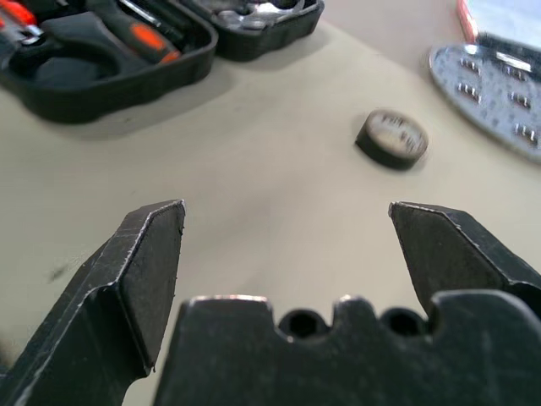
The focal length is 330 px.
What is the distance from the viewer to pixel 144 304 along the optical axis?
0.066 metres

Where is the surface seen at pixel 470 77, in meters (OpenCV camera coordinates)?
(0.226, -0.135, 0.363)

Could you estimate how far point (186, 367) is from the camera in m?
0.045

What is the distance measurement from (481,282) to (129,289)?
2.64 inches

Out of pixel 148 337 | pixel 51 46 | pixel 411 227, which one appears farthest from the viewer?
pixel 51 46

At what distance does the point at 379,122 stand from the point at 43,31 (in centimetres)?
24.4

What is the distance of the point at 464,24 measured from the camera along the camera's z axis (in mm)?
427

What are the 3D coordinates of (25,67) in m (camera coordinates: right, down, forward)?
(-0.149, -0.083, 0.206)

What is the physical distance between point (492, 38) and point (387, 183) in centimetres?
30.4

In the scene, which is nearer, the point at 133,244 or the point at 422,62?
the point at 133,244

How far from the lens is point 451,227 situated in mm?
73

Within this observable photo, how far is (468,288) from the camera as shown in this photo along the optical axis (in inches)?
2.66

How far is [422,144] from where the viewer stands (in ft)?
0.870

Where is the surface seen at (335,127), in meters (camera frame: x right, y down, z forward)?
(0.056, -0.059, 0.268)

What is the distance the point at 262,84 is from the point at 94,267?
0.251 meters

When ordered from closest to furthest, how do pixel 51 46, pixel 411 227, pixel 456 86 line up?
pixel 411 227, pixel 51 46, pixel 456 86

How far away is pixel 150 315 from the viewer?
0.223 feet

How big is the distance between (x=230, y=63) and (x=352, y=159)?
0.137 m

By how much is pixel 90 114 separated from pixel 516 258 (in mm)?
232

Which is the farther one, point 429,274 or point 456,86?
point 456,86

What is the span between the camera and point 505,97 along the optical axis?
0.353m

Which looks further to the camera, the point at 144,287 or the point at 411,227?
the point at 411,227

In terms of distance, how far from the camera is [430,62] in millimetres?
369
